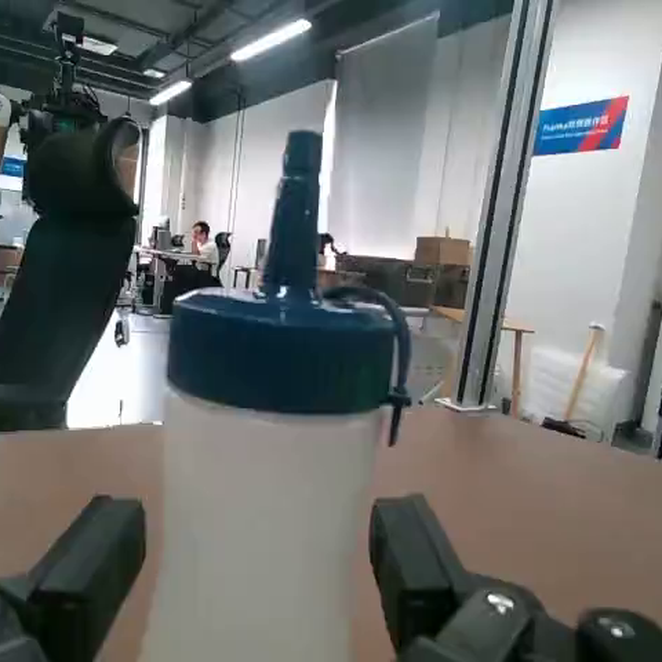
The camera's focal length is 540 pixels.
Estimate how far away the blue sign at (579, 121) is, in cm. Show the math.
Real size ≈ 30.5 cm
Edges: (578, 103), (583, 151)
Apparent size = √((583 − 578)² + (151 − 103)²) = 48 px
Depth = focal length × real size / apparent size = 540 × 30.5 / 48 = 343.1 cm
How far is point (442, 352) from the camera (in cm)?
309.8
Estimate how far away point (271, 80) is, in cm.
584.1
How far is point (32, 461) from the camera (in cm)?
39.7
